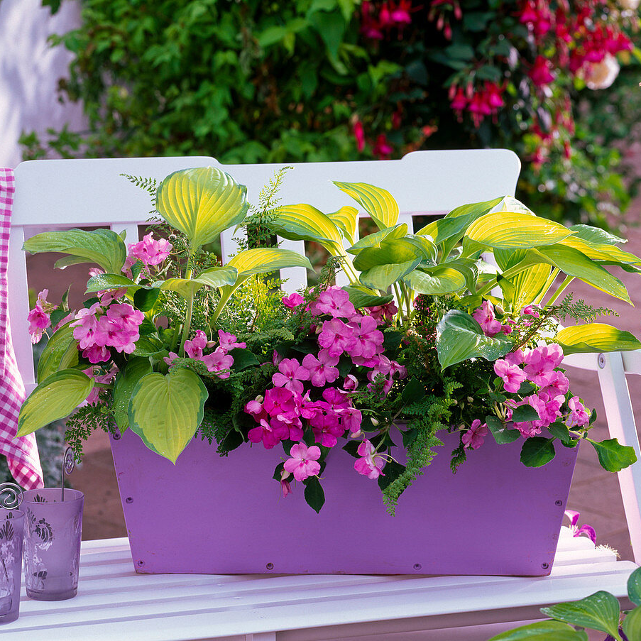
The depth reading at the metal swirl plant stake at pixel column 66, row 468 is 1.4 m.
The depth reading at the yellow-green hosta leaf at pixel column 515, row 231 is 1.4 m.
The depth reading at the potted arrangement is 1.3 m.
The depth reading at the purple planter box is 1.4 m.
